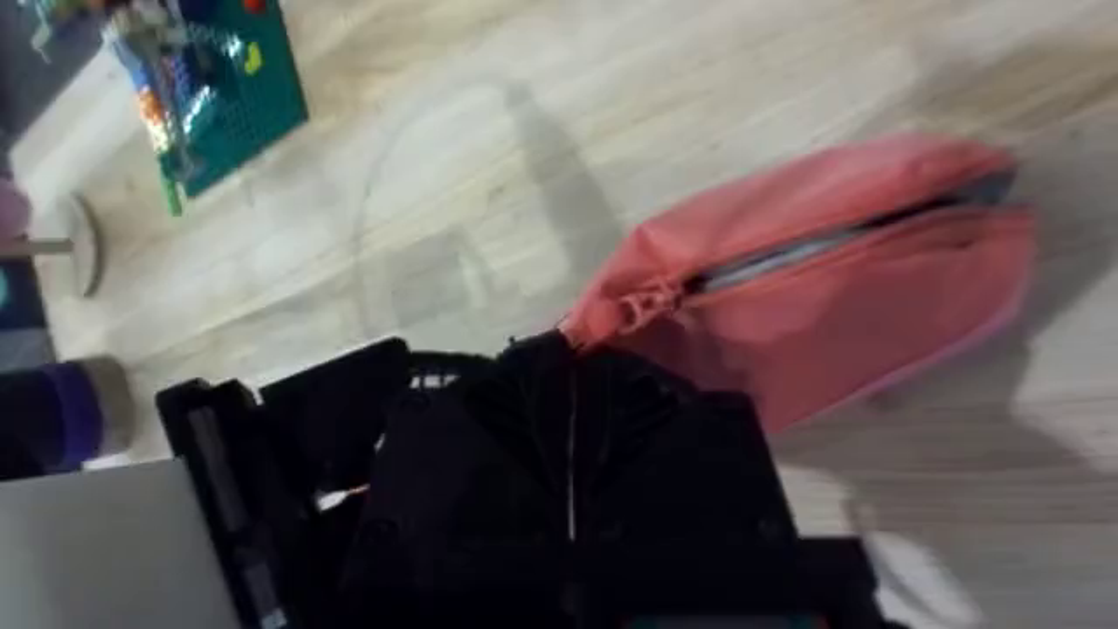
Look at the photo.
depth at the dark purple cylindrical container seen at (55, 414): 0.580 m
